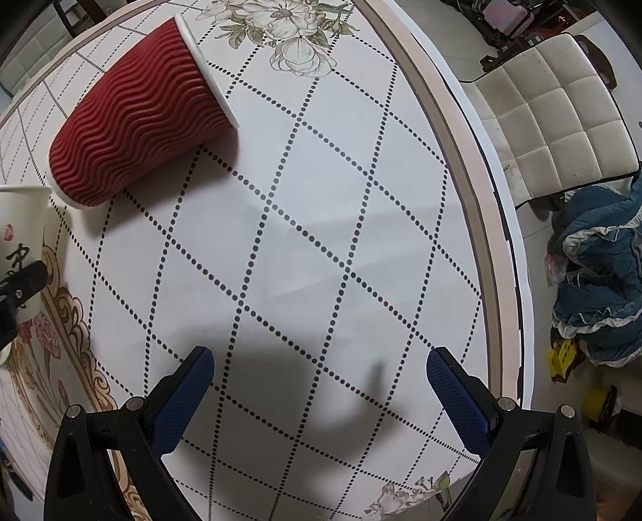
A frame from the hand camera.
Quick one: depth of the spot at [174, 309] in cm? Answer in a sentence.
That's 14.1 cm.

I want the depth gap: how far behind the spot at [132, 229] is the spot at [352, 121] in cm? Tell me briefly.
Just about 2.7 cm.

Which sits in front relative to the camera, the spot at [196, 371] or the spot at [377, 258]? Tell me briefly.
the spot at [196, 371]

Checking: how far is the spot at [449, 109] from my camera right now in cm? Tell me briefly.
17.8 cm, roughly.

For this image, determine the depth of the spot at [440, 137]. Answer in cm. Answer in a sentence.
I'd say 17.6 cm.

